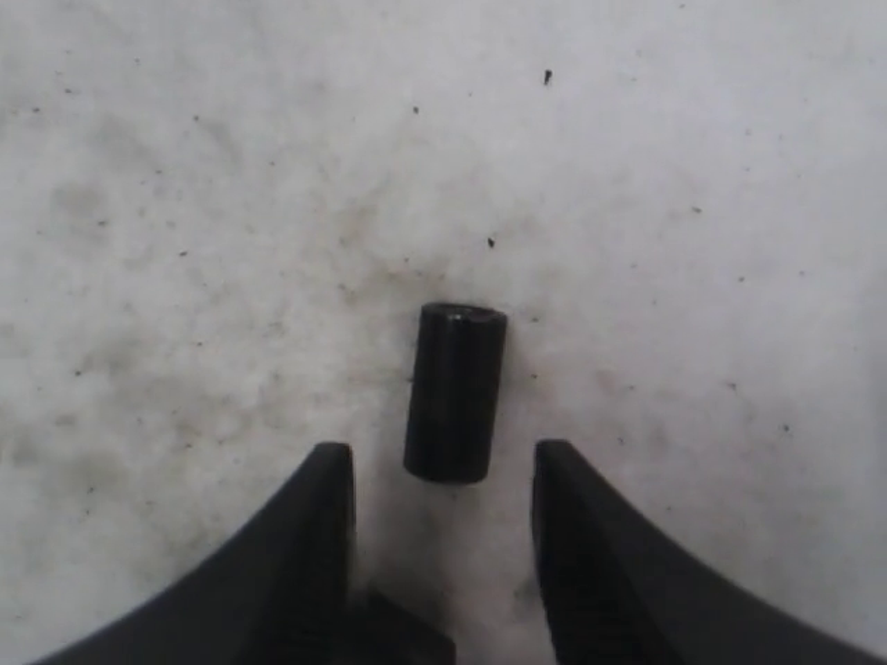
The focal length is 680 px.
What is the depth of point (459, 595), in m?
0.153
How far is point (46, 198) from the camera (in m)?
0.141
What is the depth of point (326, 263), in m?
0.144
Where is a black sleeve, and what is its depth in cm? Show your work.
Position in the image: (456, 392)
Edges: (444, 482), (465, 305)
Apparent span = √((465 - 444)² + (482 - 305)²) = 178 px
Physical span ≈ 3.5 cm
Depth = focal length × physical span / apparent span = 680 × 3.5 / 178 = 13.4 cm
